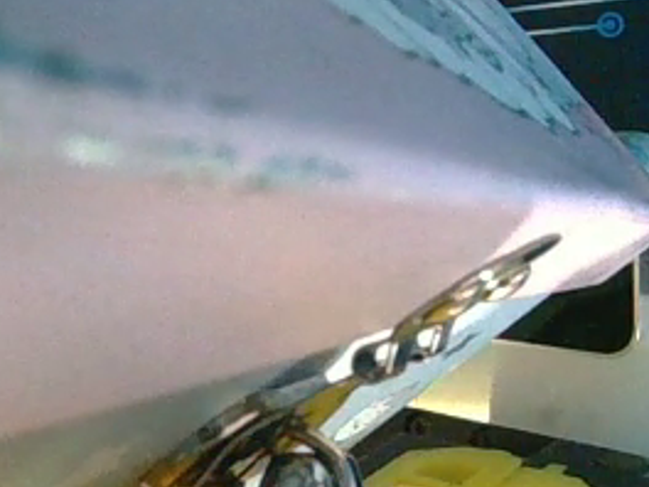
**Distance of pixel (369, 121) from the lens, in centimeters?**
7.0 cm.

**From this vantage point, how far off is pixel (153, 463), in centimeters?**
7.7 cm.

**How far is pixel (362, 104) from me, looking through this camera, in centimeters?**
7.0 cm.

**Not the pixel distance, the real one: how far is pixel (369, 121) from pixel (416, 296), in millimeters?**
22 mm.

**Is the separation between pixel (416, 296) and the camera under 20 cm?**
Yes.

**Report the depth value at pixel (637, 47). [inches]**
26.1 in.

